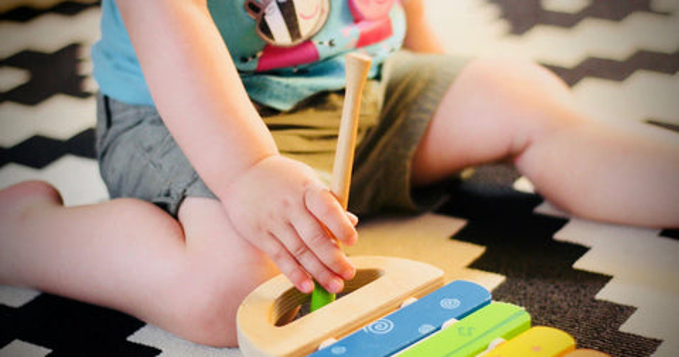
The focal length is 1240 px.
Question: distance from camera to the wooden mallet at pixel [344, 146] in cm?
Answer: I'd estimate 78.6 centimetres.

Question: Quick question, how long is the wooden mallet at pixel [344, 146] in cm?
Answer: Maybe 16.0 centimetres.

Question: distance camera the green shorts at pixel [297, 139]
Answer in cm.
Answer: Looks like 99.1 centimetres.

